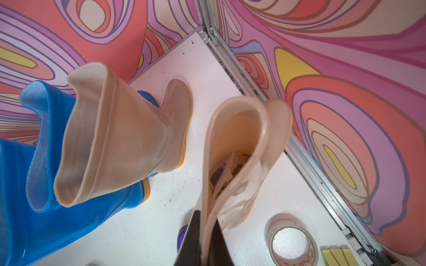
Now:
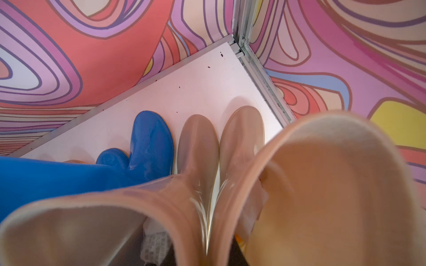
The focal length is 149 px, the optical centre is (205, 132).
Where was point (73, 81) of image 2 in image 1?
hidden
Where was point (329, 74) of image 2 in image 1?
[253, 40]
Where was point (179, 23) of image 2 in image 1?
[156, 24]
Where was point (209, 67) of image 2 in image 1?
[183, 53]
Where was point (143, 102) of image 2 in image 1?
[139, 86]
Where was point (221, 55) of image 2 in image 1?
[192, 43]
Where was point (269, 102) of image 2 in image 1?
[231, 73]
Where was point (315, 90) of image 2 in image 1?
[253, 55]
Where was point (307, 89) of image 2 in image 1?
[250, 56]
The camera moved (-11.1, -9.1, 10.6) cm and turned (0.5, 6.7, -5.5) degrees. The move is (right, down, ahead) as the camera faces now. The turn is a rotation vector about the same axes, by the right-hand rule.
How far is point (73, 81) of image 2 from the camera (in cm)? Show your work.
Match in image 1: hidden, so can't triangulate
Depth by eye ≈ 31.6 cm
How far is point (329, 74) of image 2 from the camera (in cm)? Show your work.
Match in image 1: (253, 40)
Lens distortion: small, but non-square pixels can throw off triangulation
Depth by eye ≈ 23.4 cm
